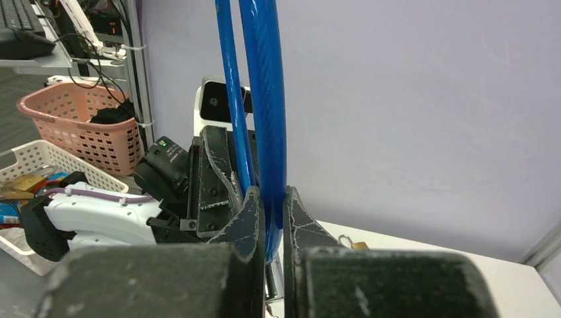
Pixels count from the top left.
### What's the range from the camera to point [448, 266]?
approximately 33 mm

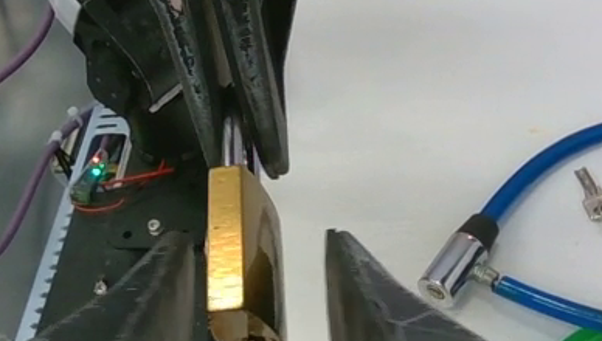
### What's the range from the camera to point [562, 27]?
approximately 533 mm

